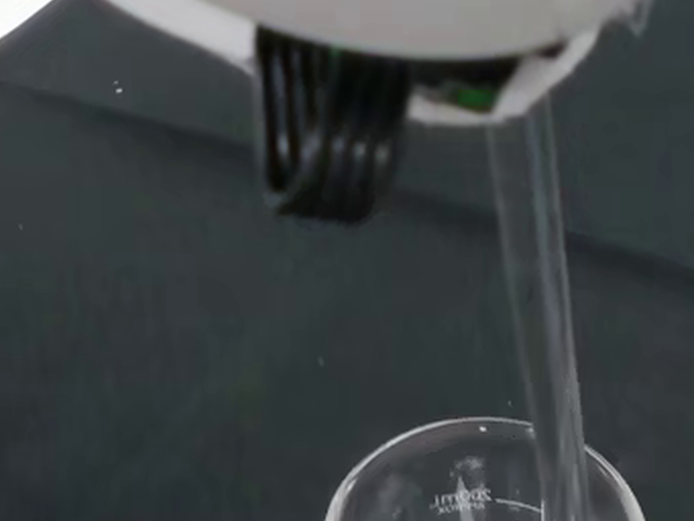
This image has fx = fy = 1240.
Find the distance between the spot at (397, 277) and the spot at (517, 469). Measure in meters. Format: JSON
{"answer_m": 0.184}
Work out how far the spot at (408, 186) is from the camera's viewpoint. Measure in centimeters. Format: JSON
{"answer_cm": 50.5}
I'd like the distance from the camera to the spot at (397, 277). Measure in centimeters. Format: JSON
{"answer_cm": 46.6}
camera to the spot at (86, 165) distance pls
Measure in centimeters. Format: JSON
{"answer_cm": 54.0}
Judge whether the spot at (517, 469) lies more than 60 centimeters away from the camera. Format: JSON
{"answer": false}
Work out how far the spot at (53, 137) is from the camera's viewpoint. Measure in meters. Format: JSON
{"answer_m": 0.558}
